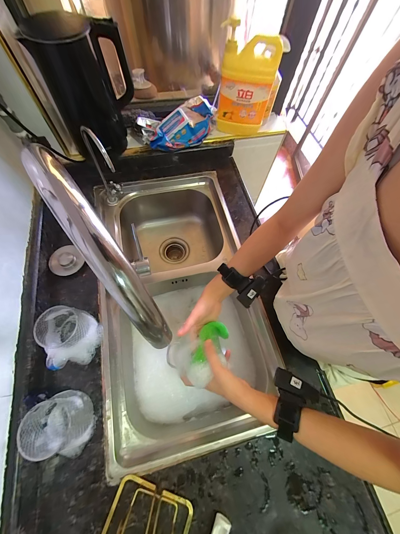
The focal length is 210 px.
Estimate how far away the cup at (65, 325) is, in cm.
43.4
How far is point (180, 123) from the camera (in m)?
0.635
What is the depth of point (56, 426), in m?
0.329
